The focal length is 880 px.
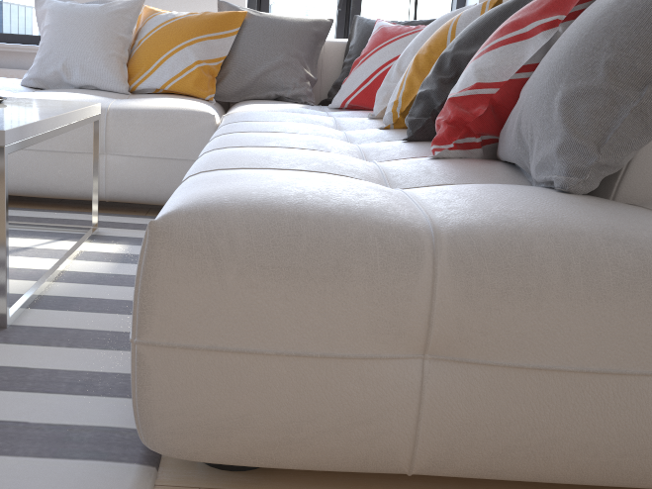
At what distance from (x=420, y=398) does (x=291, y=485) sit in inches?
9.9

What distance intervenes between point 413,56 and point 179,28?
4.08 ft

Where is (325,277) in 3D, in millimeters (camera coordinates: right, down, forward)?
(-2, 45, 1197)

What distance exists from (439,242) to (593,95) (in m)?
0.49

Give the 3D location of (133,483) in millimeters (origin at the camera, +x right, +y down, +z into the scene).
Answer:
(-283, 351, 1258)

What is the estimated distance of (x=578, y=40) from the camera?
5.34 feet

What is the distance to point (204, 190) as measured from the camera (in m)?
1.33

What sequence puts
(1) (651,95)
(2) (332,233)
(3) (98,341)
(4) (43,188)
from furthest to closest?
(4) (43,188) > (3) (98,341) > (1) (651,95) > (2) (332,233)

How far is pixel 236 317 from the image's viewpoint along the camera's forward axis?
1.19 m

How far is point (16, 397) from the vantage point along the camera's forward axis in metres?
1.52

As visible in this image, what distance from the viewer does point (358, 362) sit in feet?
4.01

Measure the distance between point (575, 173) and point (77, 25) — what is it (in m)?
2.88

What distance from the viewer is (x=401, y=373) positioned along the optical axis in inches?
48.8

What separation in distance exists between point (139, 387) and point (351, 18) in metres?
4.44

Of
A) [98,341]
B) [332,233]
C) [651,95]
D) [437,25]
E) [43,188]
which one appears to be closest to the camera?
[332,233]

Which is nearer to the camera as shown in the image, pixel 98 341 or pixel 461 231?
pixel 461 231

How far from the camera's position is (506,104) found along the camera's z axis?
6.35 ft

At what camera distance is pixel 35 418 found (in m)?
1.44

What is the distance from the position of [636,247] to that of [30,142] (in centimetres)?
137

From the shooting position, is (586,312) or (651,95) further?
(651,95)

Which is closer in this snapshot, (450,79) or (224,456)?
(224,456)

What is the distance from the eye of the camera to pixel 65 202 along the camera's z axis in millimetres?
3522

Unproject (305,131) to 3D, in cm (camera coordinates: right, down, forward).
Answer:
(-6, -32, 254)
